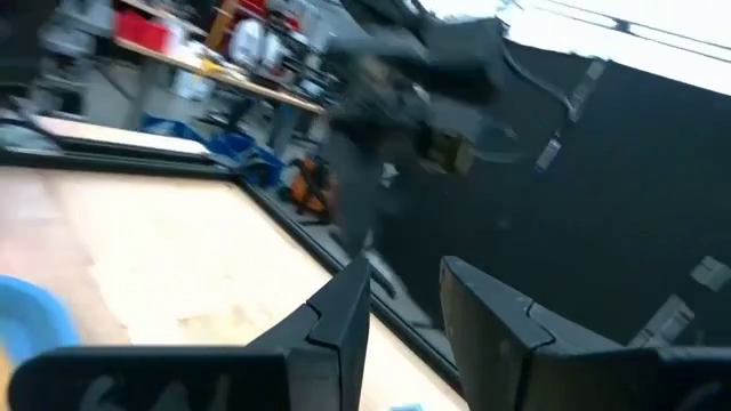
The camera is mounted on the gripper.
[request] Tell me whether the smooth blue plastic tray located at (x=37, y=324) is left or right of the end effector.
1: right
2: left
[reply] 2
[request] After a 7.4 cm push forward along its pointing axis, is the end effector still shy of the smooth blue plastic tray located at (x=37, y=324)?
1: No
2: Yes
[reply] 2
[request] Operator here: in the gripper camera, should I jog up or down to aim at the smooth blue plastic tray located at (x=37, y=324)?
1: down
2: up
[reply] 1
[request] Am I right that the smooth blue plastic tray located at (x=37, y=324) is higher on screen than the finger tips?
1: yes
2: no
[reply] 2
